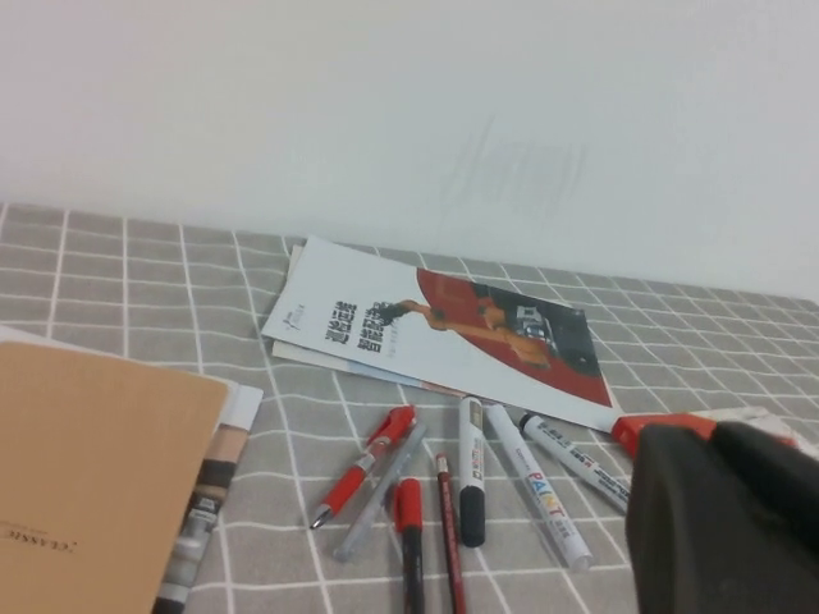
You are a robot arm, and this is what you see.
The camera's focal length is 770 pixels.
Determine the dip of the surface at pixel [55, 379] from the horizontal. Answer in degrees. 2°
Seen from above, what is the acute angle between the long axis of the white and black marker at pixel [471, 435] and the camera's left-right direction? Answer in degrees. 87°
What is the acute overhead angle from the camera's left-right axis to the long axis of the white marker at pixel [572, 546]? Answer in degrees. 74°
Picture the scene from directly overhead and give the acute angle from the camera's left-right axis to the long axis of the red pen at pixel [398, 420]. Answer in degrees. 67°
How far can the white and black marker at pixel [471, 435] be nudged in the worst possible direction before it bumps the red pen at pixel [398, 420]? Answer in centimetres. 3.0 cm
